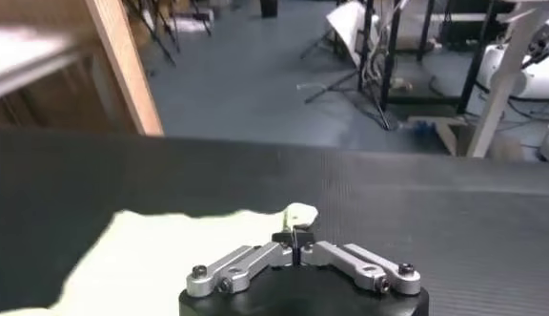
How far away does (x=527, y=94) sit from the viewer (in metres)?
2.019

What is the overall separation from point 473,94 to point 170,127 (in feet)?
6.819

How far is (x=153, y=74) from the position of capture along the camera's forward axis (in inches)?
112.92

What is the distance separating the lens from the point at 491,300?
18.7cm

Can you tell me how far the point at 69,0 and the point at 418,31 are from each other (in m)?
3.254

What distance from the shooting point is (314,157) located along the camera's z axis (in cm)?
31.6

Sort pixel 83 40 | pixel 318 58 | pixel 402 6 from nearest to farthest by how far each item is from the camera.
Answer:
pixel 83 40 → pixel 402 6 → pixel 318 58

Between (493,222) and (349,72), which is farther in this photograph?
(349,72)

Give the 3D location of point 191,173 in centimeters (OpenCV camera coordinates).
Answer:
(-8.1, 1.5, 30.5)

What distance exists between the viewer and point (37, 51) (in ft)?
2.476

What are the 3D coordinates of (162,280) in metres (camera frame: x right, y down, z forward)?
(-0.076, 0.083, 0.212)

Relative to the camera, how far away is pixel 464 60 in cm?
277.1

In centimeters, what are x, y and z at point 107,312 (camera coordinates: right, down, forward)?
(-10.5, 9.7, 19.5)

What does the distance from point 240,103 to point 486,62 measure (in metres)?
1.767

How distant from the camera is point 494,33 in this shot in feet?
9.789

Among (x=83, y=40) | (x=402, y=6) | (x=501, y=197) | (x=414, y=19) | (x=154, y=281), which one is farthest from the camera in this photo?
(x=414, y=19)

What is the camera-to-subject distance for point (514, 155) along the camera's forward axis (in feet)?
5.147

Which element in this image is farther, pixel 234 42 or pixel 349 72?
pixel 234 42

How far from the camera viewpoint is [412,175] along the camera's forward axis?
0.936 ft

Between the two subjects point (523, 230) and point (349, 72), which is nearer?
point (523, 230)

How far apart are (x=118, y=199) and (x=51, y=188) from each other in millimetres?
75

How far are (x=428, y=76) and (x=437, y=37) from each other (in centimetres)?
103.8

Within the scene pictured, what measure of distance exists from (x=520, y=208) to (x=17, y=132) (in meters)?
0.545
